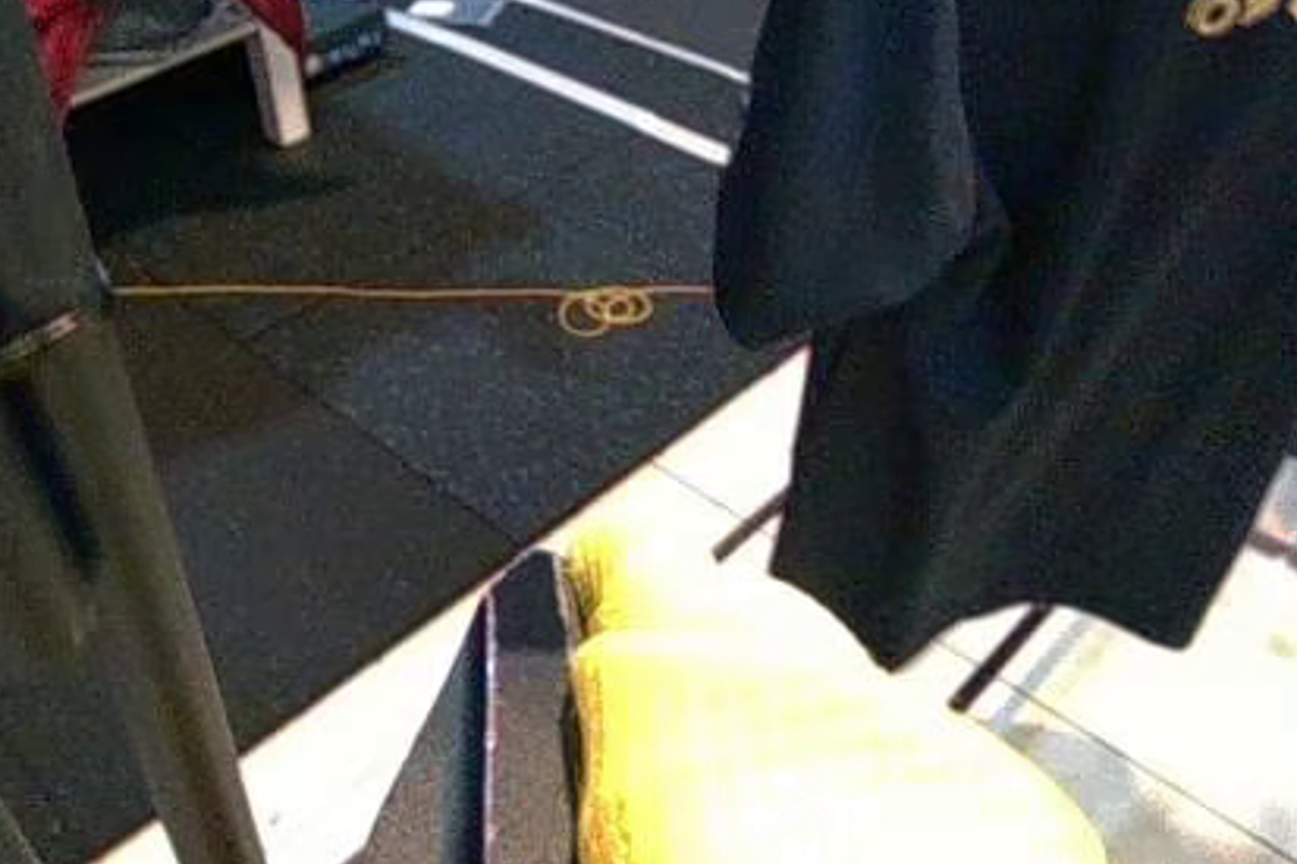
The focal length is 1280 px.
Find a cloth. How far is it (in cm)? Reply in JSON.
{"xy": [767, 790], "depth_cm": 6.8}
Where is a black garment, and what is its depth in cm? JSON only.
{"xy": [1094, 146], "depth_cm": 55.9}
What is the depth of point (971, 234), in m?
0.57
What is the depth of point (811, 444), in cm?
67.7
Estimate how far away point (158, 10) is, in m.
1.32
